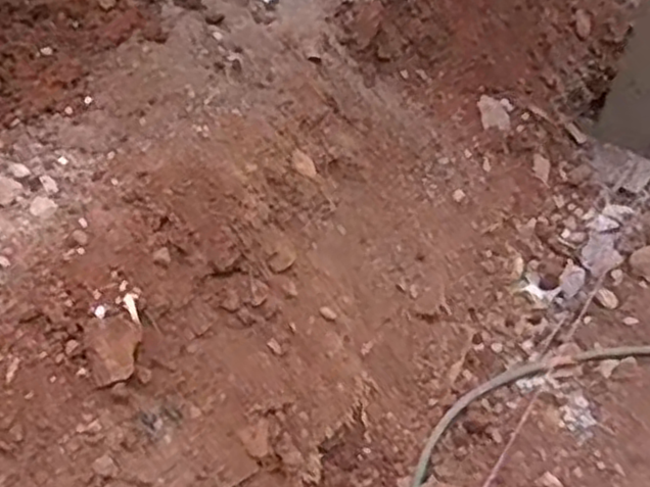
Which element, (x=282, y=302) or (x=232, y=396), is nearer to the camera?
(x=232, y=396)

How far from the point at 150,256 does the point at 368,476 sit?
0.614 meters

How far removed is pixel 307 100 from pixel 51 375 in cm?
81.6

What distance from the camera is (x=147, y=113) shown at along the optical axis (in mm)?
1407

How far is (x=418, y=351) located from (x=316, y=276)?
0.979 feet

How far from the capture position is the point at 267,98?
1542 millimetres

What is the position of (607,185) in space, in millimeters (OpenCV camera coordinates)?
(769, -158, 2066)

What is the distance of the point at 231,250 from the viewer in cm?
133.7

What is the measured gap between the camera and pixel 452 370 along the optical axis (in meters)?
1.623

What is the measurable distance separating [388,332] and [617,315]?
0.557 metres

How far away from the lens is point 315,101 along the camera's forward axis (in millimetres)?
1638

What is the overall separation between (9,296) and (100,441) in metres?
0.270

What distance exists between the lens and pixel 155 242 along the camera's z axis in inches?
49.08

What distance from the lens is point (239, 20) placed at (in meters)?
1.664

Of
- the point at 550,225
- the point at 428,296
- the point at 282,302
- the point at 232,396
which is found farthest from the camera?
the point at 550,225

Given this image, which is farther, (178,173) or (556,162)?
(556,162)

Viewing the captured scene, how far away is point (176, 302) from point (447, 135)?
3.151 ft

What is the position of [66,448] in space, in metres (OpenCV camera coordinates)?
(-0.397, 0.316, 1.098)

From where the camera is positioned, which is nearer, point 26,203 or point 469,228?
point 26,203

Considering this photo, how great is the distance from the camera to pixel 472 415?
5.151 ft

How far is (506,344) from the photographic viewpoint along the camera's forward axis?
66.13 inches

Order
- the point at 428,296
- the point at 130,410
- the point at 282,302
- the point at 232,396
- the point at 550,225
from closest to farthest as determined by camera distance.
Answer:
1. the point at 130,410
2. the point at 232,396
3. the point at 282,302
4. the point at 428,296
5. the point at 550,225

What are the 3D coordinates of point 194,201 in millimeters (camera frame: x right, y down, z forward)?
(-233, -75, 1305)
